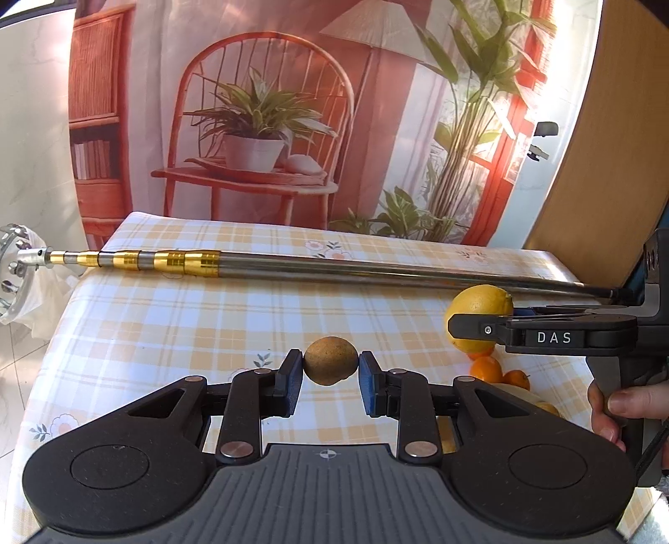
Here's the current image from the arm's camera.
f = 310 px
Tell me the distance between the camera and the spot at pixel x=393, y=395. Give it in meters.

roughly 0.099m

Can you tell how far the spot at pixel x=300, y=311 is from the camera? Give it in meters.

roughly 0.332m

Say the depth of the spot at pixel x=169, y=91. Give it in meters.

roughly 0.539m

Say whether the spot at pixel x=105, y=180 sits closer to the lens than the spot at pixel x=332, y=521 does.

nope

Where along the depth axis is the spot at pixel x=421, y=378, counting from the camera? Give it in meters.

roughly 0.097m

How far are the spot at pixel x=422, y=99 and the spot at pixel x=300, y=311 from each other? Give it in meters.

roughly 0.595m

